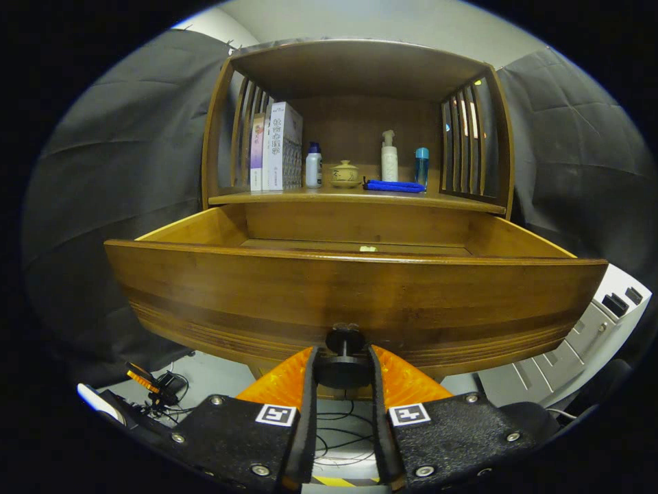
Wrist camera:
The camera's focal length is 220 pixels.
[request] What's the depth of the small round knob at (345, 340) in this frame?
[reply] 135 mm
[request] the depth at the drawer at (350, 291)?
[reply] 136 mm
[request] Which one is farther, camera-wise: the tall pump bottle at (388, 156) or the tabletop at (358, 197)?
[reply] the tall pump bottle
